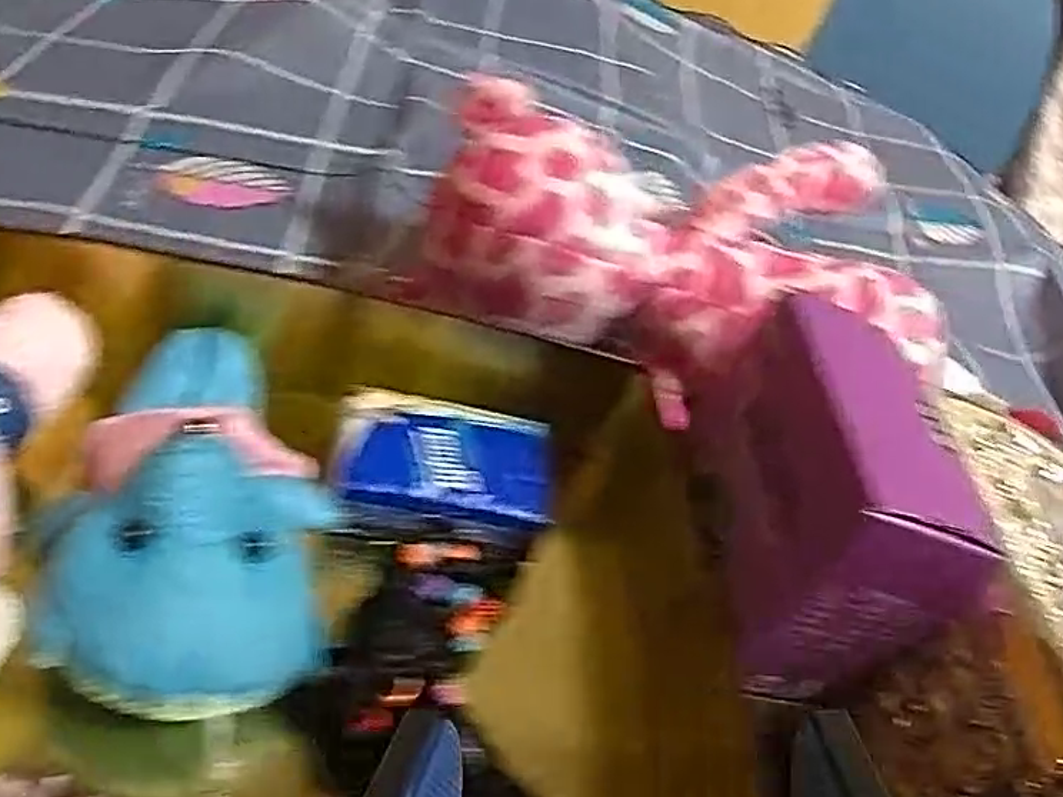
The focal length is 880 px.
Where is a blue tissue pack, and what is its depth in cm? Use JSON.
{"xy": [417, 467], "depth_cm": 28.4}
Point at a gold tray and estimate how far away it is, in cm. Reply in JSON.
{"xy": [609, 686], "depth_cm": 29.2}
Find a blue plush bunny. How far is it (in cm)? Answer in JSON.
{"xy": [172, 596], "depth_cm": 18.5}
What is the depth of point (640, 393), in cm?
33.4
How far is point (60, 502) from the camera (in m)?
0.224
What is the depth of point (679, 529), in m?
0.291
